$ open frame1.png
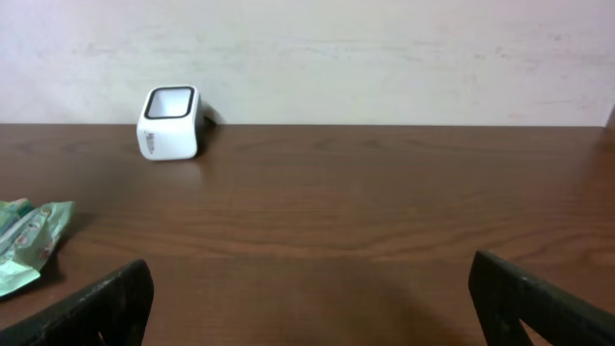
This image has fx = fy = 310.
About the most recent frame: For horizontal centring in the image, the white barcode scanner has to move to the right.
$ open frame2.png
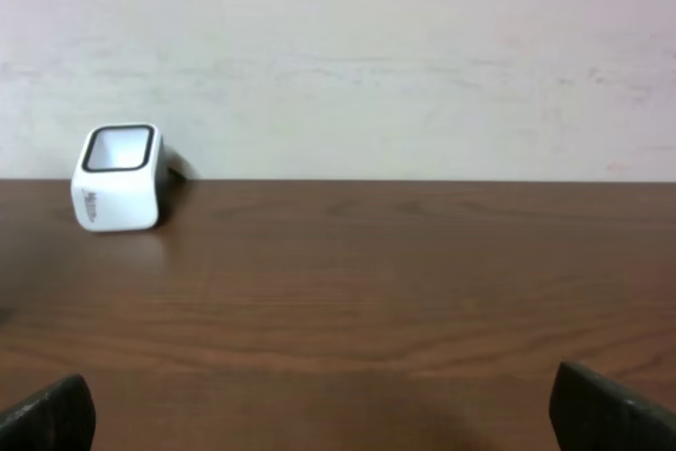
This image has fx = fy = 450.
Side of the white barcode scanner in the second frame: left.
